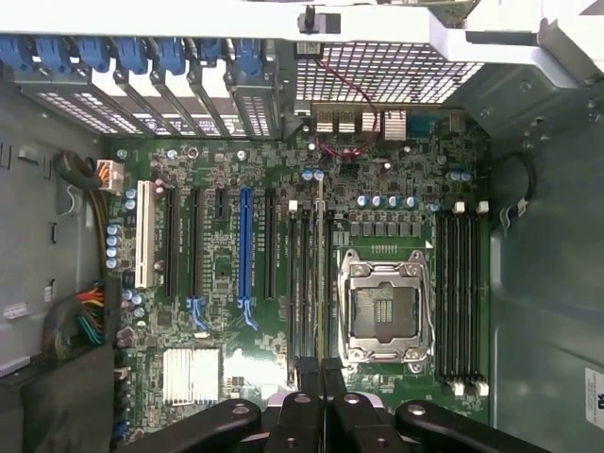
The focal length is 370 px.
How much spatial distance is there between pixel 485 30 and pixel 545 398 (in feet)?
0.768

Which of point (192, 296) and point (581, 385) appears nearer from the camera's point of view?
point (581, 385)

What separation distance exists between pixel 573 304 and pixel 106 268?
0.336 m

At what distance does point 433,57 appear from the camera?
0.208 metres

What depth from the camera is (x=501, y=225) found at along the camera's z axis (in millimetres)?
303

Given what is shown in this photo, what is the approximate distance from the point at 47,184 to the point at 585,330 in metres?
0.346

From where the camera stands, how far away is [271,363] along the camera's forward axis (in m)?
0.307

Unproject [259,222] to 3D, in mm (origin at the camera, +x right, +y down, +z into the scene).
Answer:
(-35, -7, 311)

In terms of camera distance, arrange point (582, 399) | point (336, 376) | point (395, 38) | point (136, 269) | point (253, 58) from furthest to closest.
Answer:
point (136, 269), point (582, 399), point (253, 58), point (395, 38), point (336, 376)

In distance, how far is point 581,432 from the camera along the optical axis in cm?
21.5

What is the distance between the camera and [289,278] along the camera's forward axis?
1.015ft

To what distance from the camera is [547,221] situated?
24.8 cm

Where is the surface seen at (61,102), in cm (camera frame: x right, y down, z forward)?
(-15.1, -8.1, 23.1)

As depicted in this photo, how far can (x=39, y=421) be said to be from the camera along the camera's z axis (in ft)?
0.658

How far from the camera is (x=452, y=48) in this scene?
0.183 meters

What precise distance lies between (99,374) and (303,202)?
0.647ft

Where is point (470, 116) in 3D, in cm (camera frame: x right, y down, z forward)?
(13.7, -9.3, 30.0)

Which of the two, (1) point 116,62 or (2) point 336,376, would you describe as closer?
(2) point 336,376

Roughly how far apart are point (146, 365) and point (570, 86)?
34.2 cm

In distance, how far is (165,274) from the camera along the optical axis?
0.990ft

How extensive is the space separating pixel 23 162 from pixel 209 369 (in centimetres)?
19.6

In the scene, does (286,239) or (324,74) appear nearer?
(324,74)

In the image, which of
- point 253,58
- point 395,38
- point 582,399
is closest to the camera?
point 395,38
